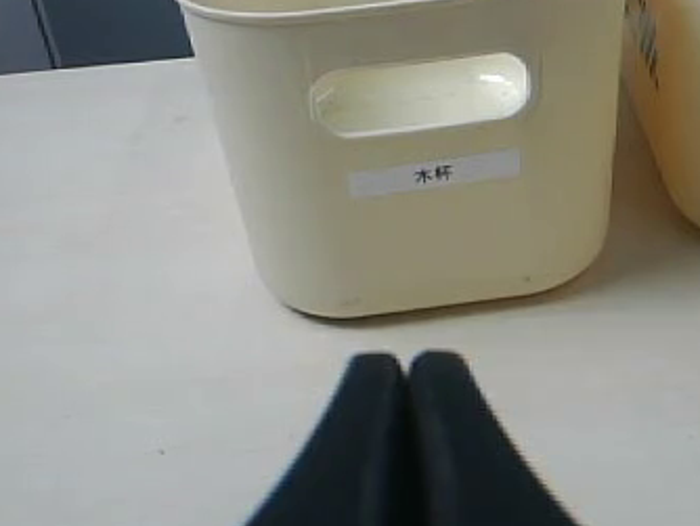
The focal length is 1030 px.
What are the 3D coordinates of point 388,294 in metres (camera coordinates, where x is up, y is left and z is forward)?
(-0.014, -0.017, 0.454)

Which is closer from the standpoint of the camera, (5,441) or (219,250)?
(5,441)

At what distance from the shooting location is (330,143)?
40.7cm

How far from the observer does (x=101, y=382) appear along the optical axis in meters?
0.456

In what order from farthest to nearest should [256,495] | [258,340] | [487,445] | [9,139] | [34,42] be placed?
[34,42], [9,139], [258,340], [256,495], [487,445]

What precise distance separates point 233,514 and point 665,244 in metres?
0.238

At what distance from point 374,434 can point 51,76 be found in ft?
2.255

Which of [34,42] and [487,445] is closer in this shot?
[487,445]

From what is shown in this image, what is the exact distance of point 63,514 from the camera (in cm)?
39.7

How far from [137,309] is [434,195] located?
0.531 ft

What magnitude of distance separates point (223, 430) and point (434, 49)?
0.173 m

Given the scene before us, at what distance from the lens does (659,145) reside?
506mm

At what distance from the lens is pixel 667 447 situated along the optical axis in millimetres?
384

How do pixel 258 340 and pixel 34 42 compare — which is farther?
pixel 34 42

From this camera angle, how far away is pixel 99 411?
44.2 centimetres

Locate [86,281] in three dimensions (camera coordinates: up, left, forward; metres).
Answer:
(-0.009, 0.130, 0.521)

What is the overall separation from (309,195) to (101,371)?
0.124 metres

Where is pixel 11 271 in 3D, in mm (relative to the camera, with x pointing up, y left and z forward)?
(-3, 172, 538)

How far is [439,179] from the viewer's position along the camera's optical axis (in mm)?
419

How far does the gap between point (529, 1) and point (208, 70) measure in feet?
0.415

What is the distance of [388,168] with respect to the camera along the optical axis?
16.36 inches

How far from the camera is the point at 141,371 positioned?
1.504 feet

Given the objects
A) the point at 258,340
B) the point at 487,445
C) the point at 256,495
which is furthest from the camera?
the point at 258,340
